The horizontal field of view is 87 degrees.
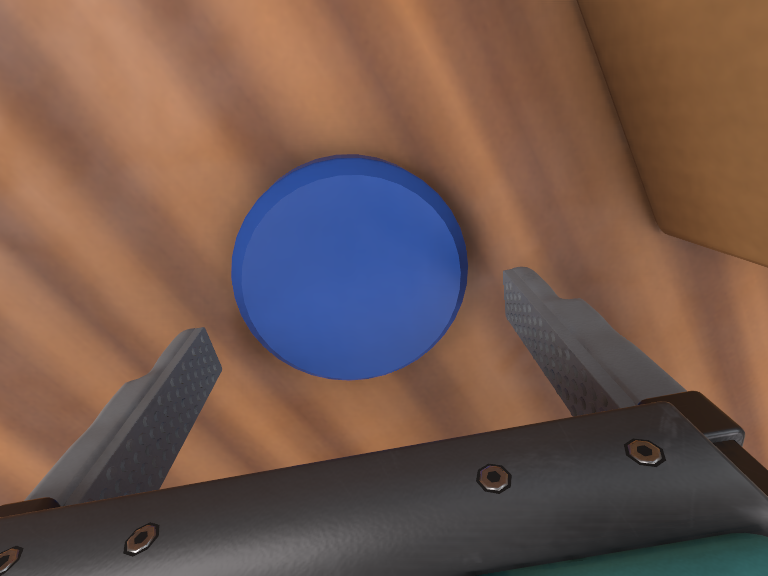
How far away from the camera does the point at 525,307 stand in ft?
0.416

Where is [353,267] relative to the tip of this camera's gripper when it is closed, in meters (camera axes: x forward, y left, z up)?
(-0.007, 0.001, 0.020)

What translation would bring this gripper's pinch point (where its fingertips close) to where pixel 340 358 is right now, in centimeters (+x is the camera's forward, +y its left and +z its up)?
(0.7, 0.7, -1.5)

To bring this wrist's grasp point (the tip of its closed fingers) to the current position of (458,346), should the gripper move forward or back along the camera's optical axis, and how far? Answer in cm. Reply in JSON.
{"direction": "forward", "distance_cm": 3.9}

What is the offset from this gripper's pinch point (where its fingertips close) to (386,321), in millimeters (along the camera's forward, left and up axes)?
(3, -11, 0)

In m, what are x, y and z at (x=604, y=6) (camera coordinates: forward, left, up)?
(0.130, -0.071, 0.091)

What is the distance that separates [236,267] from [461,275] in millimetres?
82

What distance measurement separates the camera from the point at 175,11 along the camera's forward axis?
13.0cm

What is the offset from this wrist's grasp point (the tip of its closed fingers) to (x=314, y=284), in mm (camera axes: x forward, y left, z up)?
(-6, 15, 14)

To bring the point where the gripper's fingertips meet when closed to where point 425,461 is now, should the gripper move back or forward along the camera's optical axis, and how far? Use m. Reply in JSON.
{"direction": "back", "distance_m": 0.092}

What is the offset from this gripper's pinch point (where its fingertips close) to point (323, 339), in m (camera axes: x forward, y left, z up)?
(0.003, 0.013, -0.007)

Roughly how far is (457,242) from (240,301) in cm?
8.2

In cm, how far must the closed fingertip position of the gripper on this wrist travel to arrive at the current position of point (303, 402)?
6.5

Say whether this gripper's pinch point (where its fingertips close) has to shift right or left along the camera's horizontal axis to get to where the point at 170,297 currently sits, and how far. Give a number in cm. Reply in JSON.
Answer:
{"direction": "left", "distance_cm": 7.8}

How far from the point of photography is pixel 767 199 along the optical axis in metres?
0.118

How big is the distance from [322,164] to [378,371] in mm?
82

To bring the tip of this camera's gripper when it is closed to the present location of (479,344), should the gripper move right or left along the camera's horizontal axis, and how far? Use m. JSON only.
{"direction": "right", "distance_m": 0.056}

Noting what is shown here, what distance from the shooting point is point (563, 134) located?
16.0cm

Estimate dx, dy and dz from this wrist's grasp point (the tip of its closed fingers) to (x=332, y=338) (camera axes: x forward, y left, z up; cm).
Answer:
(0.3, 1.0, -0.7)

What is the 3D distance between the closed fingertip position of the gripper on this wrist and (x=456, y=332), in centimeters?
5.8
